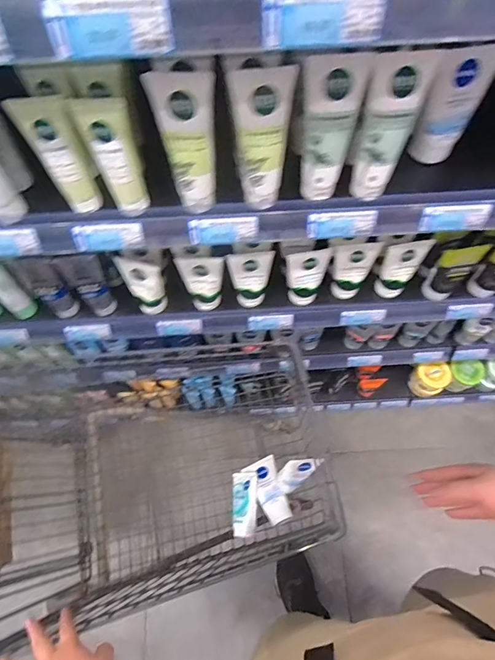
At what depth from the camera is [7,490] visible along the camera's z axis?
995mm

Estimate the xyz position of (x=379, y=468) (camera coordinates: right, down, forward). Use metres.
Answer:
(0.441, 0.462, 1.399)

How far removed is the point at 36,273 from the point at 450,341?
0.915m

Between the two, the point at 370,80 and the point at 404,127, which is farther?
the point at 404,127

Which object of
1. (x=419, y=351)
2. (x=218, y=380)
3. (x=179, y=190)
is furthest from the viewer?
(x=218, y=380)

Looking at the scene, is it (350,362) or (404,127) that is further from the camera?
(350,362)

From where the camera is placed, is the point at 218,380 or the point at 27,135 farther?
the point at 218,380

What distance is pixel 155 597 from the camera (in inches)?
24.42

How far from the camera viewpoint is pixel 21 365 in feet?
3.398

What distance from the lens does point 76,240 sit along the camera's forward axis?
1.728 feet

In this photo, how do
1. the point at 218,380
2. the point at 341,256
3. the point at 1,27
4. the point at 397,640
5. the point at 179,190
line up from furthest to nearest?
the point at 218,380, the point at 341,256, the point at 179,190, the point at 397,640, the point at 1,27

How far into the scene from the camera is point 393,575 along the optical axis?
4.135 ft

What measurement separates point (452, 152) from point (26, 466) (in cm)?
108.8

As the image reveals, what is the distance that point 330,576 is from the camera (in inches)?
49.66

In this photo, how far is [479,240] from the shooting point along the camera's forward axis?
0.726 metres

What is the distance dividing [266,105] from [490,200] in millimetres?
309

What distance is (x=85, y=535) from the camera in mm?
939

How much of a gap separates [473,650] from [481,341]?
0.848m

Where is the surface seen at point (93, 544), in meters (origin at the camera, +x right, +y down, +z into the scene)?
(-0.347, 0.483, 0.946)

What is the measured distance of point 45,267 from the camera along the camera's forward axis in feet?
2.186

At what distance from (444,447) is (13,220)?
4.806 feet

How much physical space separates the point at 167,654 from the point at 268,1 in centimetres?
151.7

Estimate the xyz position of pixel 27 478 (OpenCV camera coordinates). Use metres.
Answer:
(-0.537, 0.362, 1.023)
